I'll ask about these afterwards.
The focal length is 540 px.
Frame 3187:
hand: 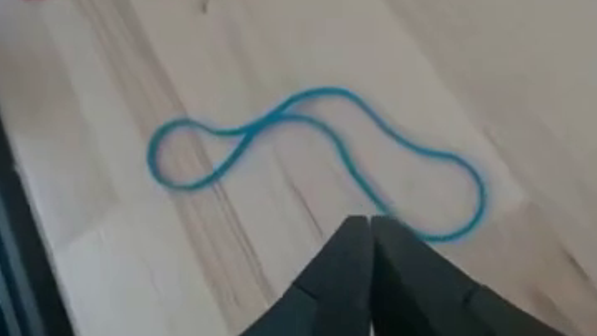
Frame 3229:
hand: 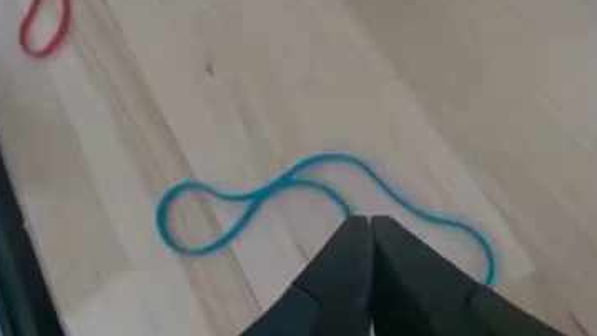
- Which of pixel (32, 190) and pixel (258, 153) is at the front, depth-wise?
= pixel (258, 153)
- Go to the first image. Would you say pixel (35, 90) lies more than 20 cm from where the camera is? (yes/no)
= Yes.
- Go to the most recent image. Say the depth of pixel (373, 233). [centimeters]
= 9.4
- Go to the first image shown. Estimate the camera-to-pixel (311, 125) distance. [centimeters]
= 20.8
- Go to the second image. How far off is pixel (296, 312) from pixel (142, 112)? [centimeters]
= 20.4
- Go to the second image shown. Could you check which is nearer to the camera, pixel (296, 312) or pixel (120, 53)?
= pixel (296, 312)
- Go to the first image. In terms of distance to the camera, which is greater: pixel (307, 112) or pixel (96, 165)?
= pixel (96, 165)
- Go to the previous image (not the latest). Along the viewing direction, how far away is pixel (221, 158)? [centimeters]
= 22.1
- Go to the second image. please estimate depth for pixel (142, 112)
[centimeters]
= 25.3
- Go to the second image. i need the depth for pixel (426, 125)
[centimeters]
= 19.8
